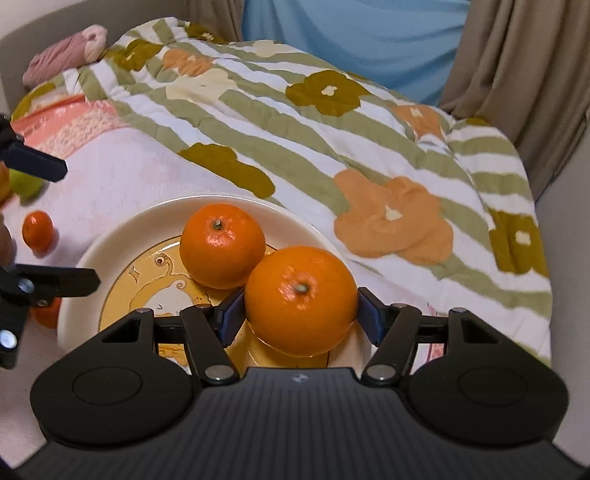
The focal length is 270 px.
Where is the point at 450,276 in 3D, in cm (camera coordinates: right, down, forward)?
(28.0, 8.8, 45.1)

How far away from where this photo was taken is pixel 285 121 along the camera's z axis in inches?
26.53

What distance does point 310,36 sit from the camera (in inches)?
46.12

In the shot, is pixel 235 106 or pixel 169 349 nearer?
pixel 169 349

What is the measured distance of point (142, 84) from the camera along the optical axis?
0.79m

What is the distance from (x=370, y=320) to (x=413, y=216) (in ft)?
1.52

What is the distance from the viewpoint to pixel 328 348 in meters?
0.12

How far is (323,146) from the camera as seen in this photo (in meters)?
0.64

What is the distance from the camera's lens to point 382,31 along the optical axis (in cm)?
99.9

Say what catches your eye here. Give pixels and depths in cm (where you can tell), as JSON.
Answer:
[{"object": "plate", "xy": [111, 236], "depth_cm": 16.7}, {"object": "green fruit", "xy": [26, 184]}]

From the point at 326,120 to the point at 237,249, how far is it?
611mm

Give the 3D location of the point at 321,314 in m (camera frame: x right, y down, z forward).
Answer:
(0.010, 0.036, 0.113)

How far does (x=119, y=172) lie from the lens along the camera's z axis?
0.25 m

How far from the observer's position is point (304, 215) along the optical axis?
495 millimetres

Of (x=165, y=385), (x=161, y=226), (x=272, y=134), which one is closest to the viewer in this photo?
(x=165, y=385)

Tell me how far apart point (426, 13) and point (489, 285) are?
3.783 feet

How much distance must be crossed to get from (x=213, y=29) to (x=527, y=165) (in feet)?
5.74

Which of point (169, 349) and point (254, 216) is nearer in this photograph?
point (169, 349)
